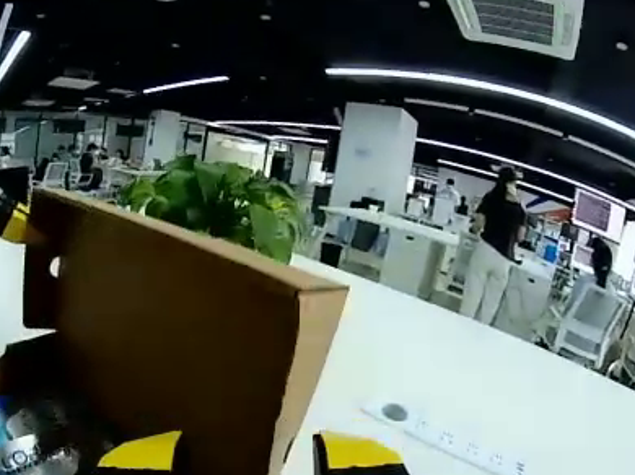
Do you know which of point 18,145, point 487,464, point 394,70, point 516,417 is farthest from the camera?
point 18,145

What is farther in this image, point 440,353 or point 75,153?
point 75,153

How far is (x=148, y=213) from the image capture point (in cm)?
58.0

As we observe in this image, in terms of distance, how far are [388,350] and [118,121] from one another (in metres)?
6.461

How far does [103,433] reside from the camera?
20.7 centimetres

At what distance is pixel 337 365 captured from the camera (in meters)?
0.526

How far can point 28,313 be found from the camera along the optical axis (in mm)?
240

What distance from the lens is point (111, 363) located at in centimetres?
21.8

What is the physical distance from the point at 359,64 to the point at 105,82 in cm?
415.7

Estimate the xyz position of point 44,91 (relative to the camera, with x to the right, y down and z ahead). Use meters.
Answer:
(-4.602, -2.886, 4.304)

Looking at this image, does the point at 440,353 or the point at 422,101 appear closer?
the point at 440,353

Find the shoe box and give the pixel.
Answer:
[166, 371]

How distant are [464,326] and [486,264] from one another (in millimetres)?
1842

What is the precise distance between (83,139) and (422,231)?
578.9cm

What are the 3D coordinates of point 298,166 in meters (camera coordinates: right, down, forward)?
(-0.299, -1.243, 5.941)

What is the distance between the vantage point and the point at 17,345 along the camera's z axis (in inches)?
9.12

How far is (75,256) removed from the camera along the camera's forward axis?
239 millimetres

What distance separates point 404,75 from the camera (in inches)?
147.48
